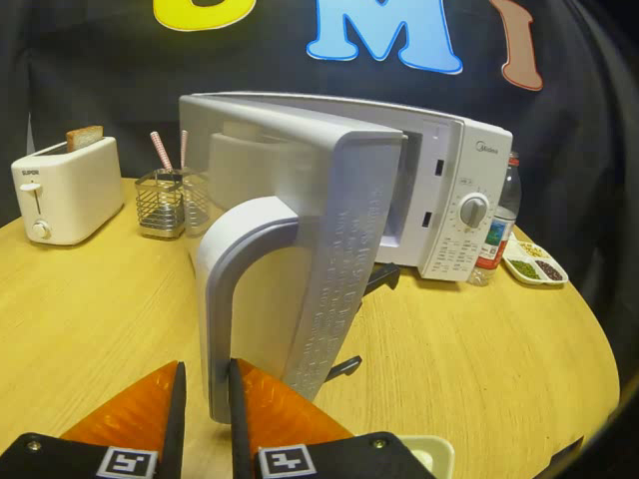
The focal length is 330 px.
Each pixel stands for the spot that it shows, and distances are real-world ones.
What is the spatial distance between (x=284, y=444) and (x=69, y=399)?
0.24m

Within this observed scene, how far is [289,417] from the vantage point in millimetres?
96

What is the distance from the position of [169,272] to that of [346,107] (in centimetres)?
32.3

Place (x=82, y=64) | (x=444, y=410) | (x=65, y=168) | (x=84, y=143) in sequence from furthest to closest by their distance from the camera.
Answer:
(x=82, y=64), (x=84, y=143), (x=65, y=168), (x=444, y=410)

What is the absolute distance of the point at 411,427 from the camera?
23.6 centimetres

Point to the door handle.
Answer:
[216,301]

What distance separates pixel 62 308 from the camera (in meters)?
0.29

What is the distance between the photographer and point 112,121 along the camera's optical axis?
26.73 inches

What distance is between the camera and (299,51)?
621mm

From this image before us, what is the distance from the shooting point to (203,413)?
0.718 ft

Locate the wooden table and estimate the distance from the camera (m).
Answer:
(9, 333), 0.221 m

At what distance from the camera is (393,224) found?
47.4 cm

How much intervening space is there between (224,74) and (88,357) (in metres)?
0.71

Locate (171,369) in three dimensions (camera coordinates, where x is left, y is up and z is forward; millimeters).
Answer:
(57, -64, 116)

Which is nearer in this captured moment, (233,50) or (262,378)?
(262,378)

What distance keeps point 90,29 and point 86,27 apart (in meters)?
0.02

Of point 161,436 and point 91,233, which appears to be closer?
point 161,436

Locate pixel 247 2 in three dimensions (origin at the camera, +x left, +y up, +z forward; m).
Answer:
(0.102, 0.627, 0.555)

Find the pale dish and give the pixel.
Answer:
[431,453]

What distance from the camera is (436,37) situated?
56.2 cm
